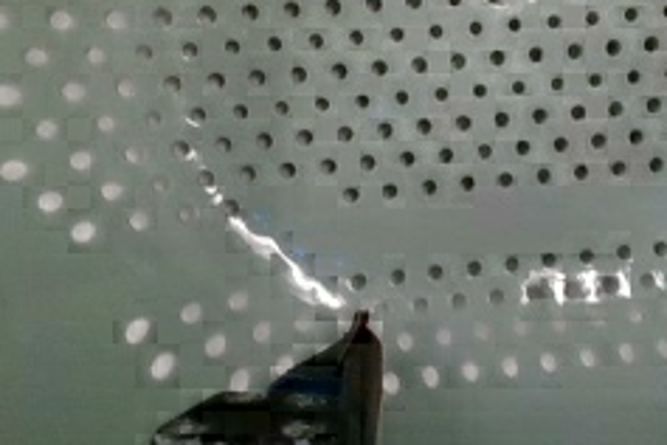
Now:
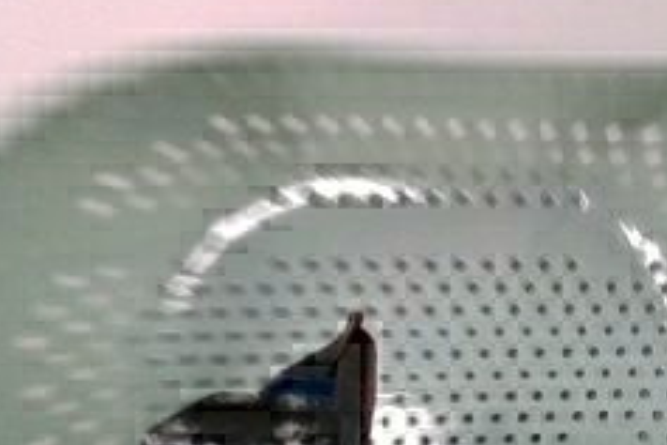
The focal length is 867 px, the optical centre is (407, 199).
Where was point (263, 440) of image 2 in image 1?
on the gripper
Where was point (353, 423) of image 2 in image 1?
on the gripper
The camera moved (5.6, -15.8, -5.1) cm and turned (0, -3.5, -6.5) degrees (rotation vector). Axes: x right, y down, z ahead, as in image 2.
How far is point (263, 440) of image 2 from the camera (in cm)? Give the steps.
Match in image 1: it moves with the camera, so can't triangulate
Depth ≈ 11.0 cm
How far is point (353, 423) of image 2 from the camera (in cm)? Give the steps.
Match in image 1: it moves with the camera, so can't triangulate
Depth ≈ 12.3 cm
